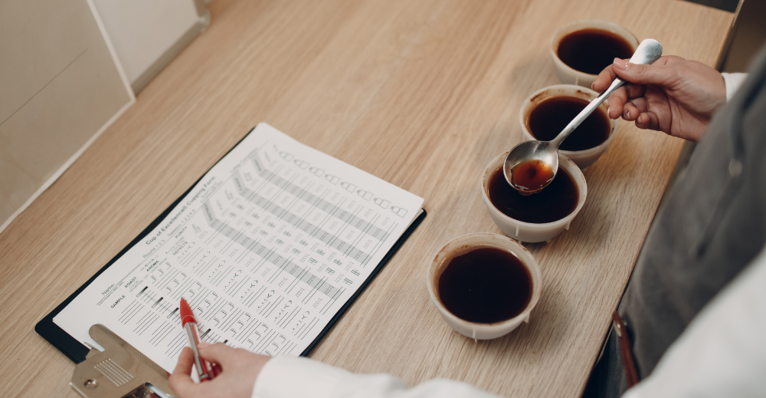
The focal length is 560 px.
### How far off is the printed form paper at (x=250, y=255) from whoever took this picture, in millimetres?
approximately 500 mm

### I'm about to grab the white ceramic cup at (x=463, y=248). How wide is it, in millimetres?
approximately 83 mm

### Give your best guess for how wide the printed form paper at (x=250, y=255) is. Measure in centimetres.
approximately 17.8 cm

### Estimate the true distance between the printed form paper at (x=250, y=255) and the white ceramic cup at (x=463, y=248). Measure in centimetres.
approximately 19.0 cm

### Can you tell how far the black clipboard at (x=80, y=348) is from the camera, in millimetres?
approximately 456 mm

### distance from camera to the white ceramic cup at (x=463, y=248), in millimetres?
approximately 446 mm

